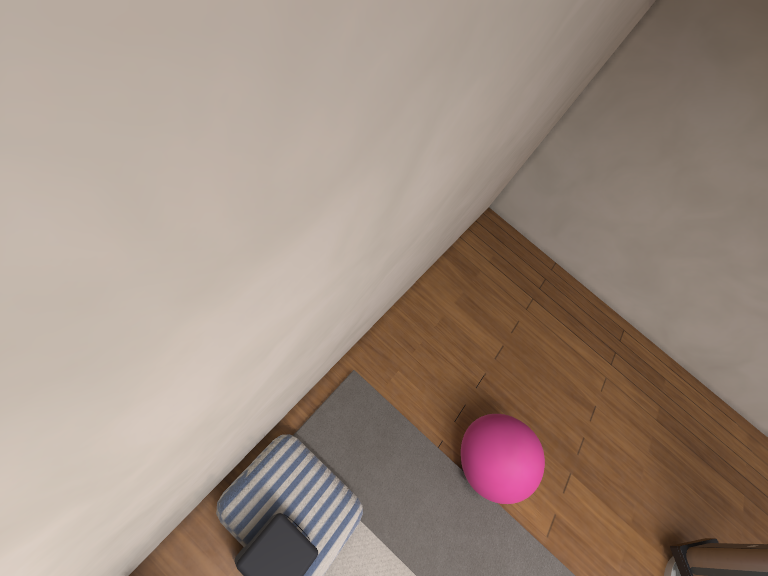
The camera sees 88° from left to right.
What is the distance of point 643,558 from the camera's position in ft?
7.51

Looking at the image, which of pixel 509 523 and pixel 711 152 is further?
pixel 711 152

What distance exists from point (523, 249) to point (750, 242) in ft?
4.63

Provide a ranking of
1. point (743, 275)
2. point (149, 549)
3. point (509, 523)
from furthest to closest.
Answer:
point (743, 275)
point (509, 523)
point (149, 549)

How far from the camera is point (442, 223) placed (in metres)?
1.57

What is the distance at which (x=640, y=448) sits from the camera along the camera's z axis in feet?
8.80

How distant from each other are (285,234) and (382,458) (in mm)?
1888

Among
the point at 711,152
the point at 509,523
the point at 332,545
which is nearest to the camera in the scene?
the point at 332,545

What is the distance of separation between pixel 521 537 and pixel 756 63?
9.031 feet

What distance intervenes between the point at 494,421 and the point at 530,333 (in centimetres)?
104.0

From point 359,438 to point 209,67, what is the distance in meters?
2.08

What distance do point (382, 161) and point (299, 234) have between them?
15.2 cm

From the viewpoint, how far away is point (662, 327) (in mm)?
3149

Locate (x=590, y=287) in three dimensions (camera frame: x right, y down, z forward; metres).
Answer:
(1.737, -0.004, 3.326)

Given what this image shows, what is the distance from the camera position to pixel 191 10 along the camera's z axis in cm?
18.3

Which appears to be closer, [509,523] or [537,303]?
[509,523]

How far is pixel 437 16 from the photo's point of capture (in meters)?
0.37

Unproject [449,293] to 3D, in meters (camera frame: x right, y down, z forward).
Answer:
(0.467, 0.039, 2.822)

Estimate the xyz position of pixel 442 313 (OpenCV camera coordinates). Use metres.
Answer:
(0.401, 0.175, 2.711)

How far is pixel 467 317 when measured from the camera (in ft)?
9.07

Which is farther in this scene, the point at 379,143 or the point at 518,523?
the point at 518,523

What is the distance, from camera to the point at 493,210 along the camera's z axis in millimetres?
3460

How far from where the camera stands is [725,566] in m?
2.03
